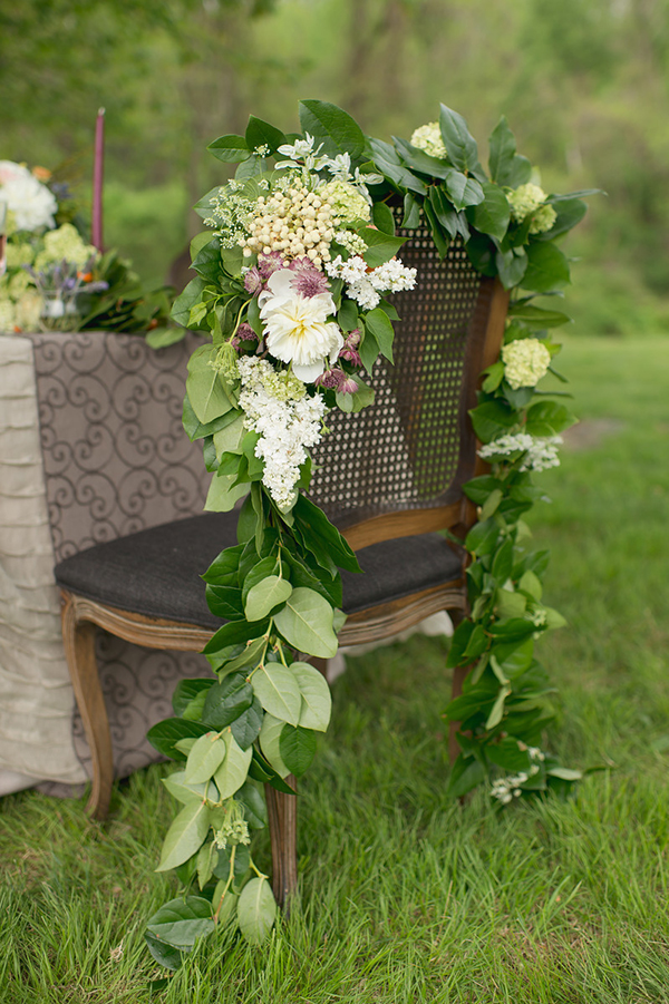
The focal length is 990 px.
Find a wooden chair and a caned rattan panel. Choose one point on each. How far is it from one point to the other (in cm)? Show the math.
Wooden chair: pixel (351, 485), depth ~ 111.5 cm
Caned rattan panel: pixel (413, 397), depth ~ 115.0 cm
Offset in the image plane ~ 12.5 cm
Depth offset = 115.0 - 111.5 = 3.5 cm
Distance = sqrt(offset in the image plane**2 + depth offset**2) = sqrt(12.5**2 + 3.5**2) = 13.0 cm
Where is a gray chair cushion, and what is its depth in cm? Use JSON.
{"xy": [196, 546], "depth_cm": 125.2}
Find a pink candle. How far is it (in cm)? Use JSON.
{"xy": [98, 181], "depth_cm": 153.5}
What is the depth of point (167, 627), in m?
1.17
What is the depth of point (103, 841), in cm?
129.7
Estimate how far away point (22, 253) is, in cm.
143.7
